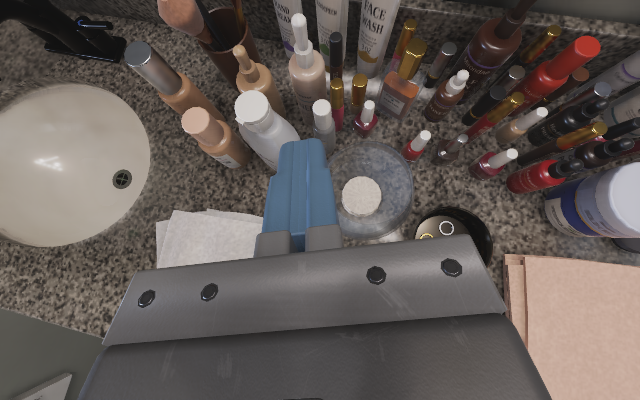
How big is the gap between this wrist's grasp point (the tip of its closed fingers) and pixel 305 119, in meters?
0.289

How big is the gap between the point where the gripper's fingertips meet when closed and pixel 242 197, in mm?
296

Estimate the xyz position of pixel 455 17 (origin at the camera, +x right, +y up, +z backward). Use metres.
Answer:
(0.176, 0.237, -0.327)

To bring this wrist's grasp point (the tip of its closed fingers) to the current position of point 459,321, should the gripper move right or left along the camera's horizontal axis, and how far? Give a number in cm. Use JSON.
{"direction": "right", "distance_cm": 3.5}

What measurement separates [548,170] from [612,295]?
0.189 metres

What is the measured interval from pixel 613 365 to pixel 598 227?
17.8 centimetres

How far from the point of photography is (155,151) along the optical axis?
0.425 metres

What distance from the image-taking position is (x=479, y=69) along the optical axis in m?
0.319

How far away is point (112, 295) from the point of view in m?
0.391

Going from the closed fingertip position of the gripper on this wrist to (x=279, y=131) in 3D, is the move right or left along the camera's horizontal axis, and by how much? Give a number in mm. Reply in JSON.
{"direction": "left", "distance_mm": 37}

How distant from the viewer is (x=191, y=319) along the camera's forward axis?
62 millimetres

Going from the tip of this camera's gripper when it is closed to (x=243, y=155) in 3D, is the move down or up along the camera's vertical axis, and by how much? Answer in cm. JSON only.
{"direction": "up", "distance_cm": 5.2}

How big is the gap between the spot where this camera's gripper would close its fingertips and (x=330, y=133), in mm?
214

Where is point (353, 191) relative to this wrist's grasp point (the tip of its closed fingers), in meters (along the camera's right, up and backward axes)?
(0.056, -0.003, -0.242)

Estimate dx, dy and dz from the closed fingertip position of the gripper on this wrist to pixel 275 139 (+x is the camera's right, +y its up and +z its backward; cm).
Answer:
(-4.2, 4.9, -14.1)

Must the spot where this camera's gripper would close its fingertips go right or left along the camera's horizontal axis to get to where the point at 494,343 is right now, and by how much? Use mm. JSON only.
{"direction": "right", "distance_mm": 40}

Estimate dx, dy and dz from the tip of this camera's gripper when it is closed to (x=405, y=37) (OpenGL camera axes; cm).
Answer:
(11.3, 18.7, -18.4)

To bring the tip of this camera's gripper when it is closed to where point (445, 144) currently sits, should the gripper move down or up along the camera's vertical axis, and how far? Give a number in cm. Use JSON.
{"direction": "up", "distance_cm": 6.2}

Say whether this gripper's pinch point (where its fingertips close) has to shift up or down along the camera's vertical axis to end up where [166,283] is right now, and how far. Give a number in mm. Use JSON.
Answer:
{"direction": "down", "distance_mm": 39}

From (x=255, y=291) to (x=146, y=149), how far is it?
2.161 ft
